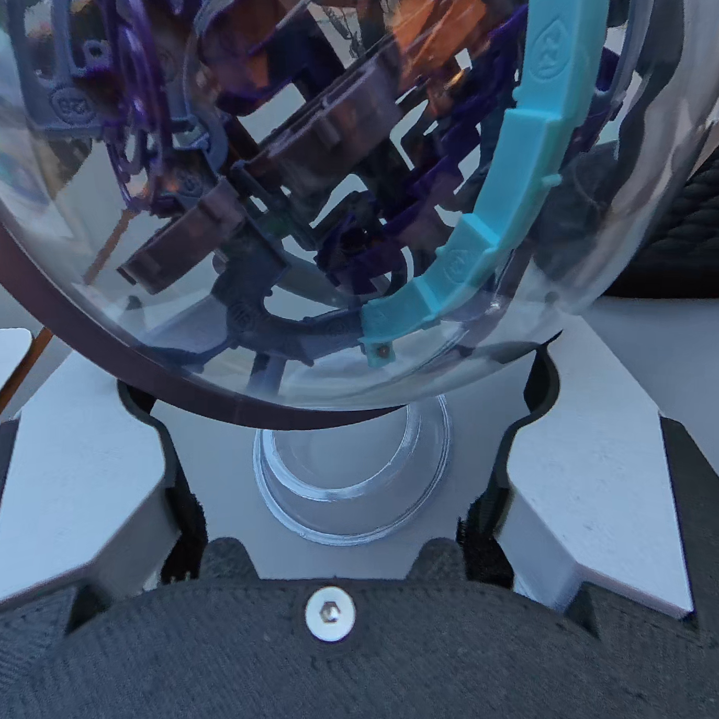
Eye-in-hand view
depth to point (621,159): 2.9 in
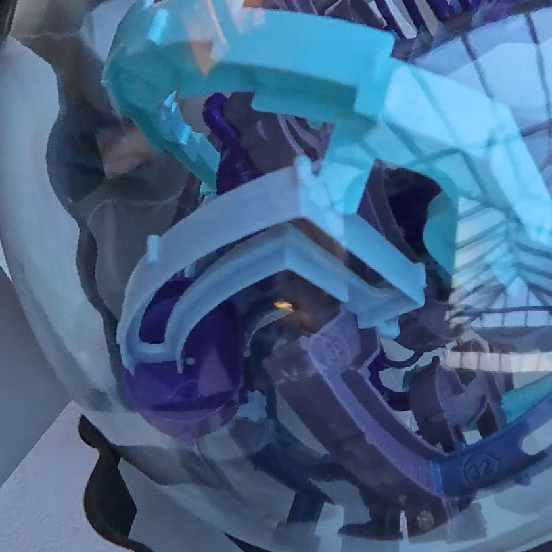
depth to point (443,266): 3.1 in
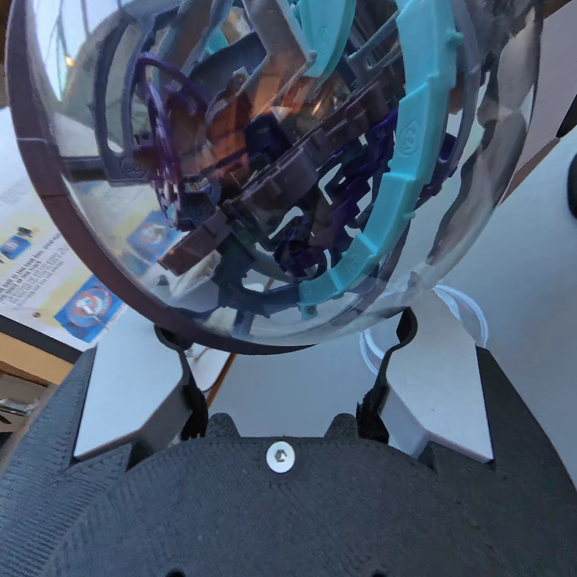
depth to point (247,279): 3.3 in
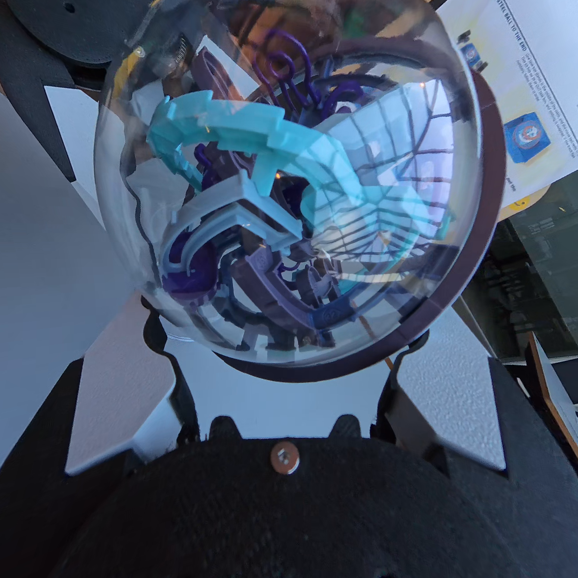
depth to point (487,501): 1.9 in
